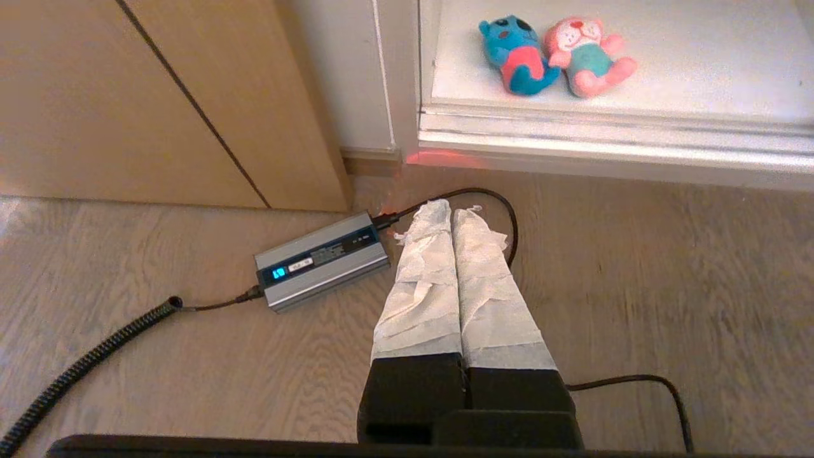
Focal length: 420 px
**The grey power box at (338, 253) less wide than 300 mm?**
yes

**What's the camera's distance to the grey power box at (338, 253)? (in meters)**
0.732 m

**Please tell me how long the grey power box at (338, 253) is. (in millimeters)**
218 mm

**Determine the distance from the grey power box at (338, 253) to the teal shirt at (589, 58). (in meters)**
0.587 m

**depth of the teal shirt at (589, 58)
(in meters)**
0.768 m

